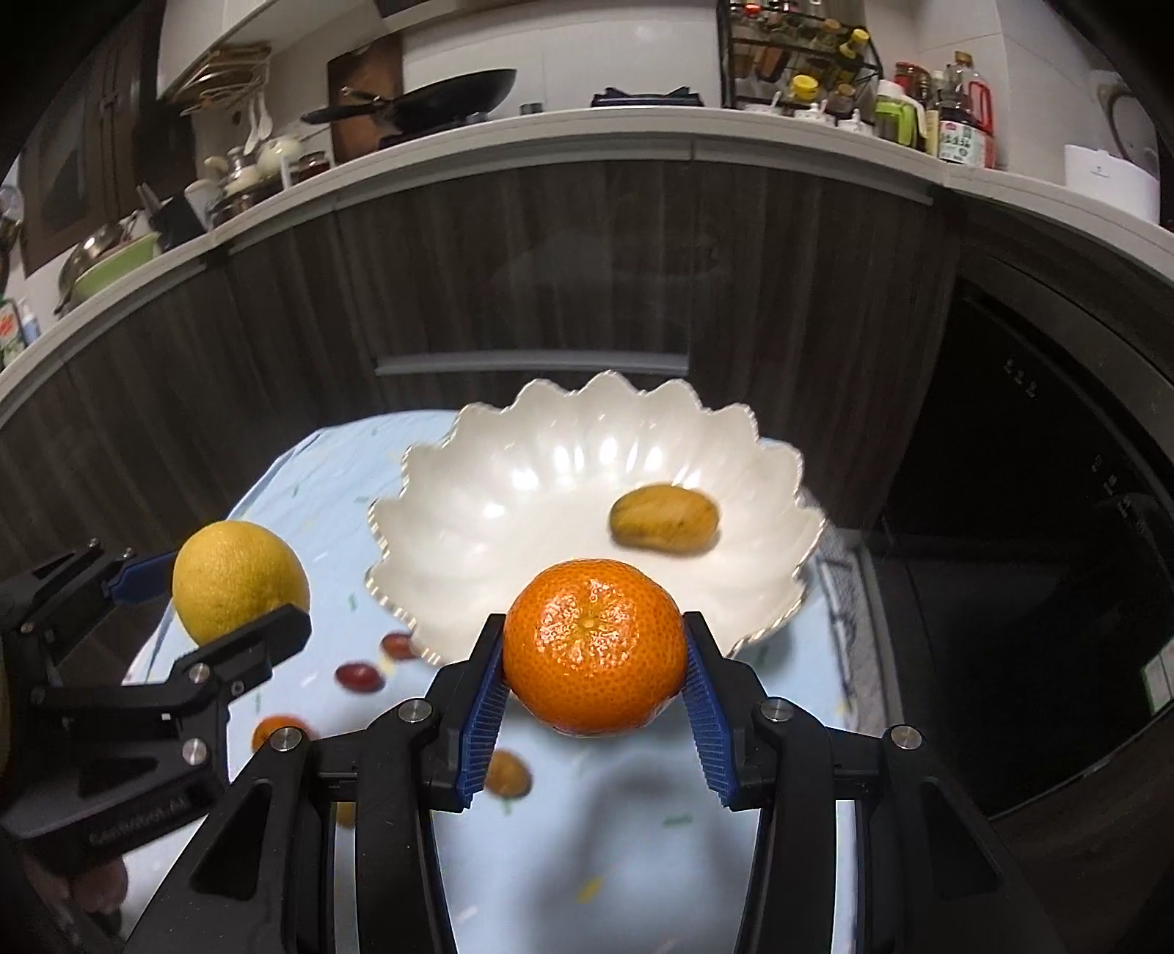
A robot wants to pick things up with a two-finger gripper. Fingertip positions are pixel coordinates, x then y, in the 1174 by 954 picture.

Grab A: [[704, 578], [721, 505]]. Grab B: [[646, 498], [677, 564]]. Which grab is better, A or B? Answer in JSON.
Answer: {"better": "B", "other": "slips"}

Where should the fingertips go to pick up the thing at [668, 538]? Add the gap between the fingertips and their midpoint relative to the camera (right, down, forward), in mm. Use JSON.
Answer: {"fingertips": [[601, 526], [724, 542]], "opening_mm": 88, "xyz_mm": [48, 19, 315]}

